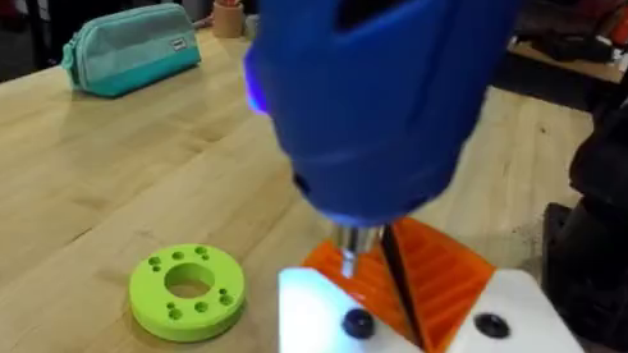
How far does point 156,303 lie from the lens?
309 mm

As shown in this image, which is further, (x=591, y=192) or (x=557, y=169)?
(x=557, y=169)

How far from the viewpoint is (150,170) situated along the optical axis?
1.552 feet

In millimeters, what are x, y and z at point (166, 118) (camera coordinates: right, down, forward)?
(-183, -73, 571)

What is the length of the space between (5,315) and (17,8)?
2.797 meters

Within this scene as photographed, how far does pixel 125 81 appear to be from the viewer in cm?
60.2

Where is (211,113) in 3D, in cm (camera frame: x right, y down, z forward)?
(-13.4, -8.2, 60.3)

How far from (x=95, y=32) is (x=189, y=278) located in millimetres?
372

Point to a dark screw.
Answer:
(357, 325)

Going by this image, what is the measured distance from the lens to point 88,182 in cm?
44.1

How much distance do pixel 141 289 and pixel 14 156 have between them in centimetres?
25.0

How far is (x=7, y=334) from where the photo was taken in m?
0.291

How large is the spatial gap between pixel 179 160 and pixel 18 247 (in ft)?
0.610

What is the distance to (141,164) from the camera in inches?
18.94

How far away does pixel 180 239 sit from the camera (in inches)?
15.65

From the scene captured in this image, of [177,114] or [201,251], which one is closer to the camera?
[201,251]

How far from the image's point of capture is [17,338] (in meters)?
0.291

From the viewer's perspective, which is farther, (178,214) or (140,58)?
(140,58)

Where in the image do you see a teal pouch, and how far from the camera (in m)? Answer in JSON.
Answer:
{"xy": [129, 50], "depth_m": 0.604}
